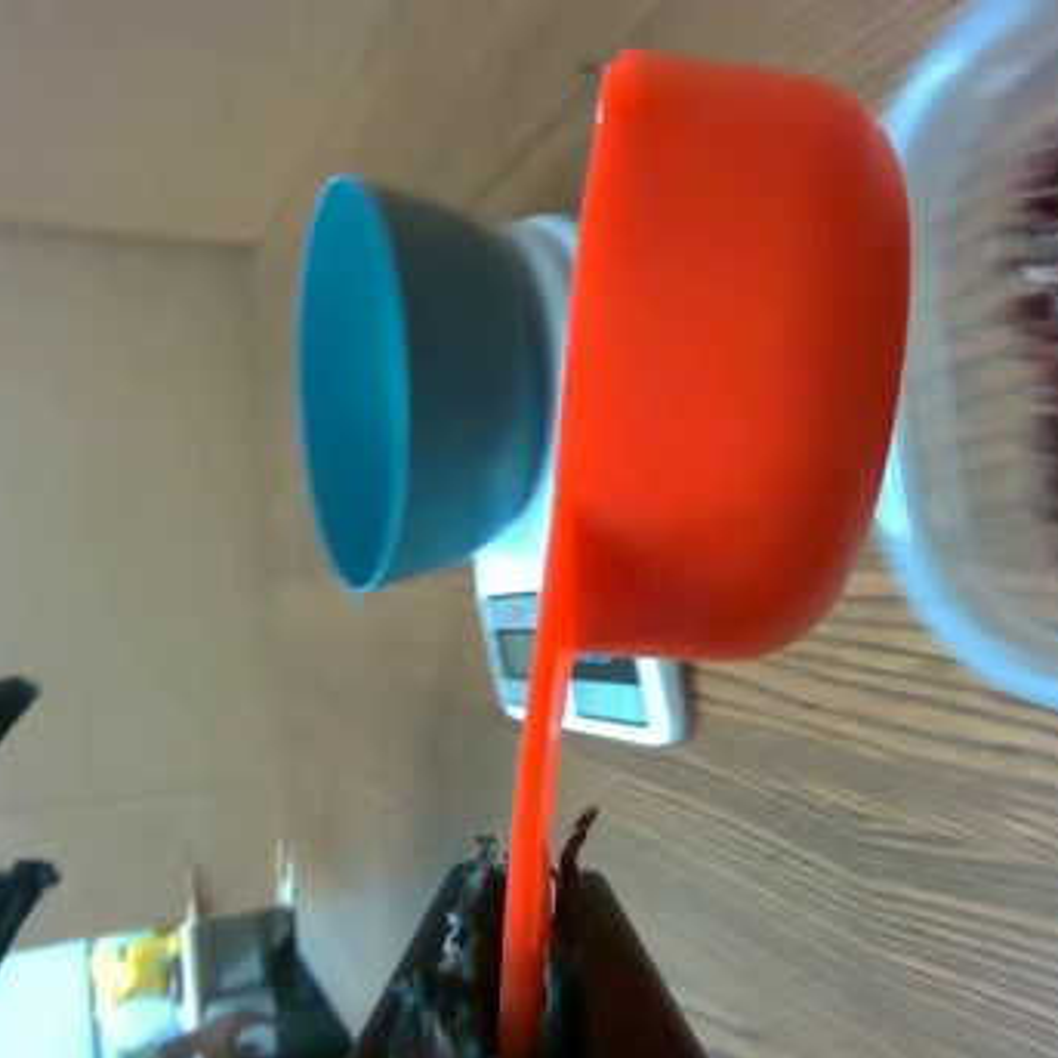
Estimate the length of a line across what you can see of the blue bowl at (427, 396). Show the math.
Real size ≈ 13.3 cm
Opposite edges: (425, 202), (425, 569)
Size in pixels = 569 - 202 = 367 px
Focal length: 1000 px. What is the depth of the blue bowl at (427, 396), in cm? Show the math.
Distance = focal length × real size / size in pixels = 1000 × 13.3 / 367 = 36.2 cm
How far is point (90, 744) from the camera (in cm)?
108.6
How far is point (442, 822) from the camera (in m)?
0.647
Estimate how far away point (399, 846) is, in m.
0.740
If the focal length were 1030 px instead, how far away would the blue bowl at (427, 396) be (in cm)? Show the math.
Distance = focal length × real size / size in pixels = 1030 × 13.3 / 367 = 37.3 cm
